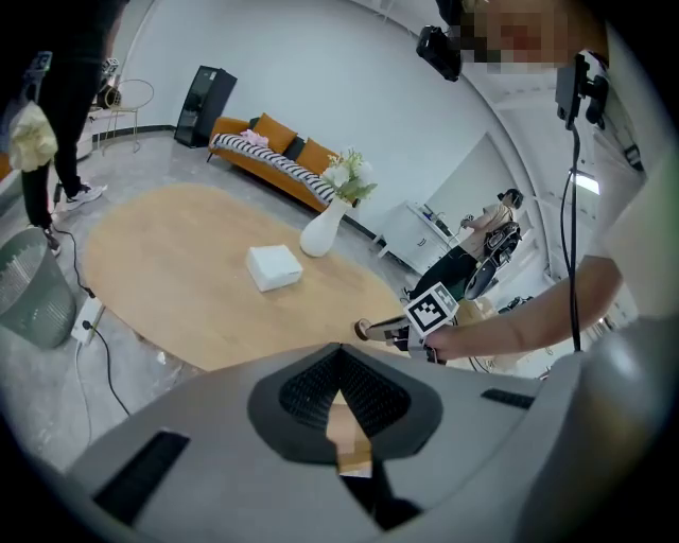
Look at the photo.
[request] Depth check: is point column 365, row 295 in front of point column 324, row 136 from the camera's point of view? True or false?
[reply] true
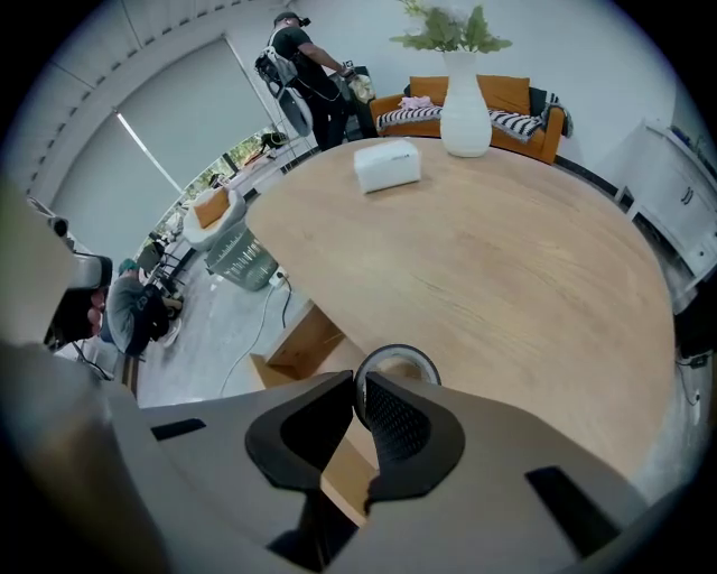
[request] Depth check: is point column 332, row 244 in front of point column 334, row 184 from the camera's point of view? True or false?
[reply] true
